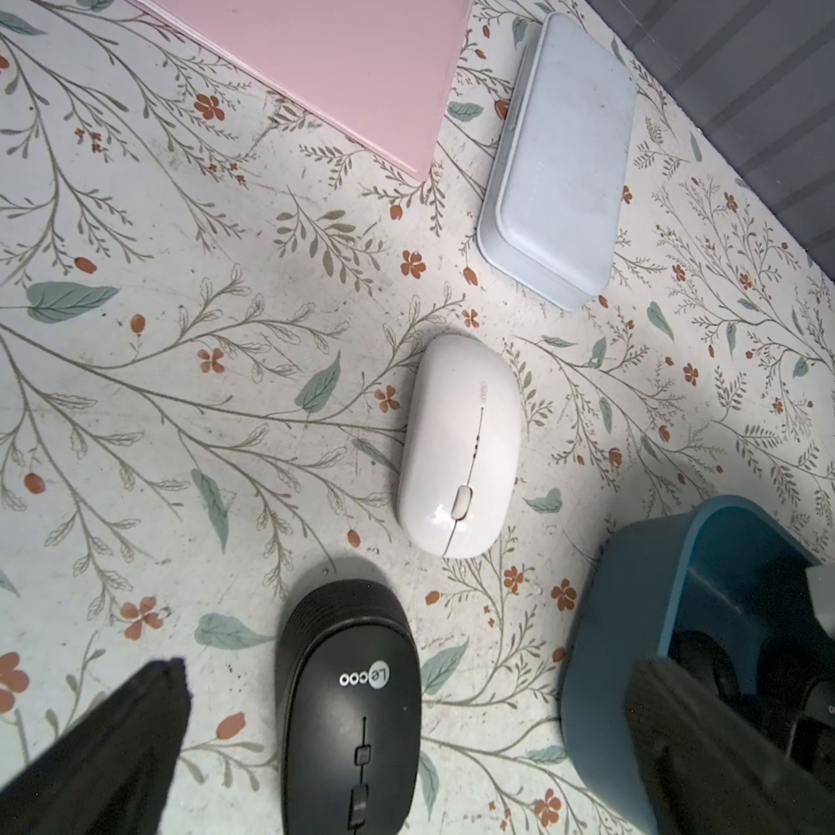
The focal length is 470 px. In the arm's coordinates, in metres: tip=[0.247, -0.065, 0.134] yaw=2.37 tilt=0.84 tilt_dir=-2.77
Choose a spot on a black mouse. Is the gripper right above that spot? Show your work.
Black mouse: pixel (348, 662)
Going straight down, the gripper lands at: (288, 621)
Gap right in the image ≈ 0.020 m
Gap up in the image ≈ -0.014 m
Image right, in the arm's axes = (cos(yaw), sin(yaw)) = (cos(2.37), sin(2.37)) = (-0.717, 0.697)
Image up, in the arm's axes = (-sin(yaw), cos(yaw)) = (-0.697, -0.717)
Move = gap right × image right + gap up × image up = 0.020 × (-0.717, 0.697) + (-0.014) × (-0.697, -0.717) = (-0.005, 0.024) m
Target = tip + move = (0.247, -0.065) + (-0.005, 0.024) = (0.242, -0.041) m
Distance to move = √((-0.005)² + 0.024²) = 0.025 m
Lined up (within 0.02 m)? 0.025 ≥ 0.02, so no
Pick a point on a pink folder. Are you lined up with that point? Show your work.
Pink folder: pixel (362, 59)
Going straight down, the gripper lands at: (288, 621)
Gap right in the image ≈ 0.027 m
Gap up in the image ≈ 0.294 m
Image right, in the arm's axes = (cos(yaw), sin(yaw)) = (cos(2.37), sin(2.37)) = (-0.717, 0.697)
Image up, in the arm's axes = (-sin(yaw), cos(yaw)) = (-0.697, -0.717)
Move = gap right × image right + gap up × image up = 0.027 × (-0.717, 0.697) + 0.294 × (-0.697, -0.717) = (-0.224, -0.192) m
Target = tip + move = (0.247, -0.065) + (-0.224, -0.192) = (0.023, -0.257) m
Distance to move = √((-0.224)² + (-0.192)²) = 0.295 m
Lined up (within 0.02 m)? 0.295 ≥ 0.02, so no
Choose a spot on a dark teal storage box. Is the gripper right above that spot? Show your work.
Dark teal storage box: pixel (705, 569)
Going straight down, the gripper lands at: (288, 621)
Gap right in the image ≈ 0.268 m
Gap up in the image ≈ 0.015 m
Image right, in the arm's axes = (cos(yaw), sin(yaw)) = (cos(2.37), sin(2.37)) = (-0.717, 0.697)
Image up, in the arm's axes = (-sin(yaw), cos(yaw)) = (-0.697, -0.717)
Move = gap right × image right + gap up × image up = 0.268 × (-0.717, 0.697) + 0.015 × (-0.697, -0.717) = (-0.203, 0.176) m
Target = tip + move = (0.247, -0.065) + (-0.203, 0.176) = (0.044, 0.111) m
Distance to move = √((-0.203)² + 0.176²) = 0.269 m
Lined up (within 0.02 m)? 0.269 ≥ 0.02, so no
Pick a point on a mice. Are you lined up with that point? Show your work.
Mice: pixel (464, 424)
Going straight down, the gripper lands at: (288, 621)
Gap right in the image ≈ 0.076 m
Gap up in the image ≈ 0.081 m
Image right, in the arm's axes = (cos(yaw), sin(yaw)) = (cos(2.37), sin(2.37)) = (-0.717, 0.697)
Image up, in the arm's axes = (-sin(yaw), cos(yaw)) = (-0.697, -0.717)
Move = gap right × image right + gap up × image up = 0.076 × (-0.717, 0.697) + 0.081 × (-0.697, -0.717) = (-0.111, -0.005) m
Target = tip + move = (0.247, -0.065) + (-0.111, -0.005) = (0.136, -0.070) m
Distance to move = √((-0.111)² + (-0.005)²) = 0.111 m
Lined up (within 0.02 m)? 0.111 ≥ 0.02, so no
